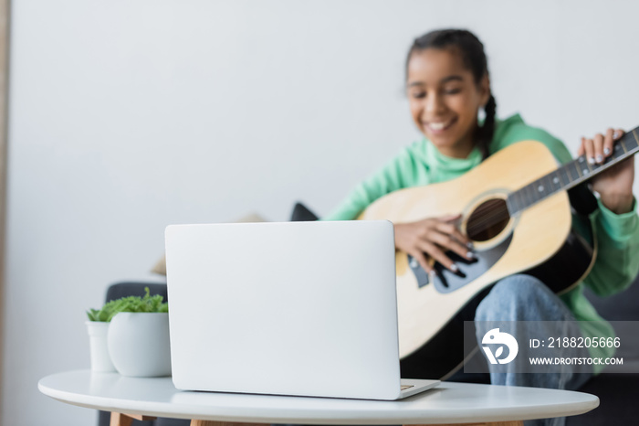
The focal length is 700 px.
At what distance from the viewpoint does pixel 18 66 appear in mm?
2828

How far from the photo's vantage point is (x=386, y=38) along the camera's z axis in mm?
2381

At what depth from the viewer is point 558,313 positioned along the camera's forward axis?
1.77m

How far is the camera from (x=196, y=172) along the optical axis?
259 centimetres

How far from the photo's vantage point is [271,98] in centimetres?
252

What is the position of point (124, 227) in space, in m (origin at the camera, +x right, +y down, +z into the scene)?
(-0.74, 0.05, 2.65)

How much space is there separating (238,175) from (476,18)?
97cm

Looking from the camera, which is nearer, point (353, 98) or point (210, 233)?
point (210, 233)

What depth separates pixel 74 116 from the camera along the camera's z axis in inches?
109

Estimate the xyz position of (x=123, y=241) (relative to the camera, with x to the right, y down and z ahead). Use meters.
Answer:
(-0.74, 0.11, 2.65)

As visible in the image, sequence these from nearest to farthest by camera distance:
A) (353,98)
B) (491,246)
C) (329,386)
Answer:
(329,386)
(491,246)
(353,98)

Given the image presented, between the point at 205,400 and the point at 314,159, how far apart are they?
174 centimetres

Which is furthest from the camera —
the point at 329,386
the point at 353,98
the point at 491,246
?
the point at 353,98

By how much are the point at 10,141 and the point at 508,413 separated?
2585 mm

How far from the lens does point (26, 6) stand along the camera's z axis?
2.83 m

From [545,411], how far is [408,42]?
5.92 ft

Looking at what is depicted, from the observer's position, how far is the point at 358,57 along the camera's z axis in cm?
242

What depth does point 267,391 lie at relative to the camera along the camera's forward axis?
2.59 feet

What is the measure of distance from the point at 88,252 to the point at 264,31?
1.07 m

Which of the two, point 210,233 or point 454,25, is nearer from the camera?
point 210,233

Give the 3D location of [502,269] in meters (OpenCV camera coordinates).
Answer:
(0.50, 0.15, 1.92)

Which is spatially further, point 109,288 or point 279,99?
point 279,99

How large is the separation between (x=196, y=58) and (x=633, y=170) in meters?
1.56
